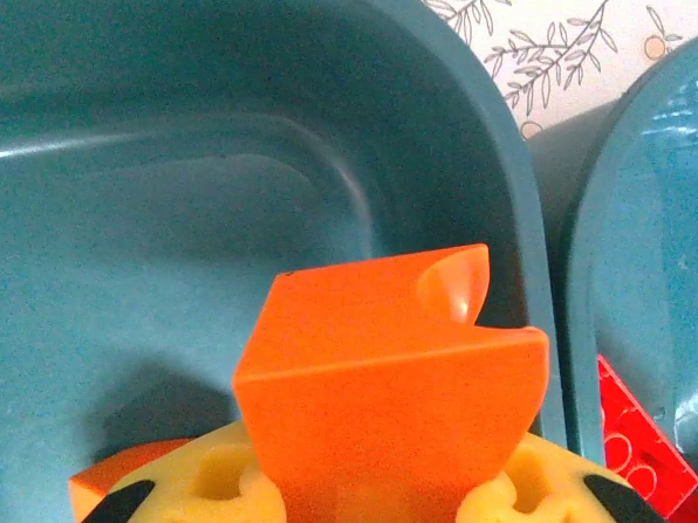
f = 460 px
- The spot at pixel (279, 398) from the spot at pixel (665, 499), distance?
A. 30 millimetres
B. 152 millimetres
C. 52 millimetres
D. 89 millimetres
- B
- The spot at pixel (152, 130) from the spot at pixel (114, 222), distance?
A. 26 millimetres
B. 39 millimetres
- A
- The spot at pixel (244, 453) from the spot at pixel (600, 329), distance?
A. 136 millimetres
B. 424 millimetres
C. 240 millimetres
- A
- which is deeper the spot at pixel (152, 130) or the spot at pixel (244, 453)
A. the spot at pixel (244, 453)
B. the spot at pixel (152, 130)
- B
